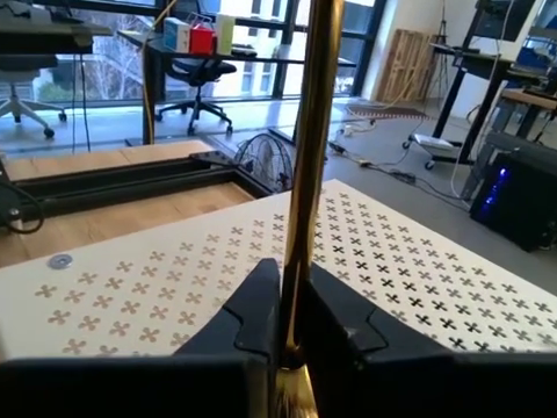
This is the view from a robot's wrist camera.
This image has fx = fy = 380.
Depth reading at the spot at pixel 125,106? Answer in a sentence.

From the lens, the spot at pixel 125,106 is about 3.41 m away.

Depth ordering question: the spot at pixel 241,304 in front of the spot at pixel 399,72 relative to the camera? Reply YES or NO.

YES

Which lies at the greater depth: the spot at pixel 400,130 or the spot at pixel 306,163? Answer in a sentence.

Of the spot at pixel 400,130 and the spot at pixel 306,163, the more distant from the viewpoint is the spot at pixel 400,130.

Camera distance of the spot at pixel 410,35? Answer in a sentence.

The depth of the spot at pixel 410,35 is 5.14 m.

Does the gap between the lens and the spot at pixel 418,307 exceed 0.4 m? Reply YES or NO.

NO

